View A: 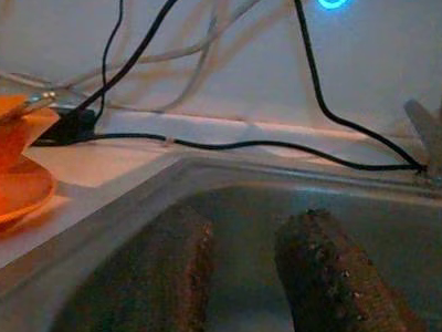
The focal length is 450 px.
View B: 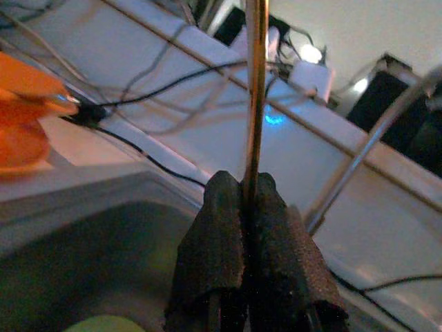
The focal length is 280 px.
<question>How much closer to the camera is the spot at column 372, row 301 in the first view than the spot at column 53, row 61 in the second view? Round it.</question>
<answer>44 cm.</answer>
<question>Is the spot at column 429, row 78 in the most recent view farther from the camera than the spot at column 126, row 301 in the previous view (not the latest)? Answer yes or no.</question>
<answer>Yes.</answer>
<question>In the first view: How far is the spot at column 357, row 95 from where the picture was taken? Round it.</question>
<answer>48 cm.</answer>
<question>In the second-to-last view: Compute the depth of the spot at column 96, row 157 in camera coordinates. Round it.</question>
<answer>46 cm.</answer>
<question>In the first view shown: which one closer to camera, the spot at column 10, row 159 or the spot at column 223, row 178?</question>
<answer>The spot at column 10, row 159.</answer>
